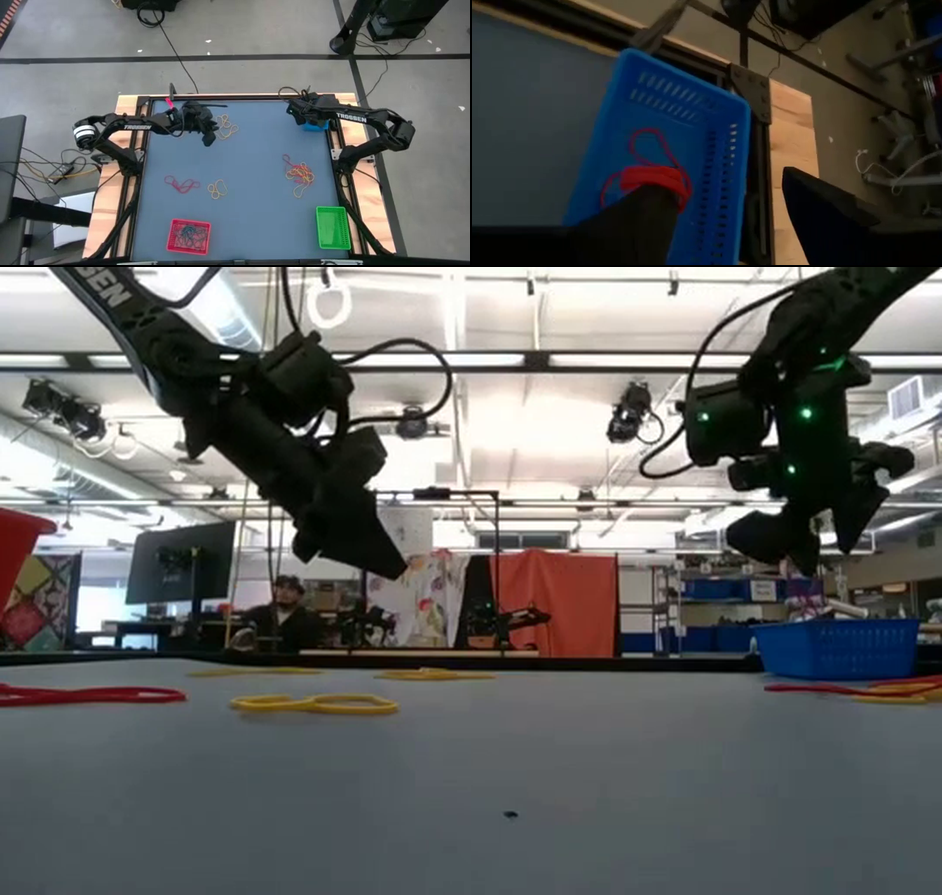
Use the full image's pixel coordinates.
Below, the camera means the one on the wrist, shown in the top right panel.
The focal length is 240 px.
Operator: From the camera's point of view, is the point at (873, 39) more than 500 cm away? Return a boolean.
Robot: false
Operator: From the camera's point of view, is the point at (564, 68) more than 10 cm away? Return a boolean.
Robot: true
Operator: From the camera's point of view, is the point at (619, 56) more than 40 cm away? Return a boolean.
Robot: false
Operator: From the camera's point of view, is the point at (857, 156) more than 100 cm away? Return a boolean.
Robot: true
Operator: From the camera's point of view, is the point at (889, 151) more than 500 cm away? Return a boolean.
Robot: false
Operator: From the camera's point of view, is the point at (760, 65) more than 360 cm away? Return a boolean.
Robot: false
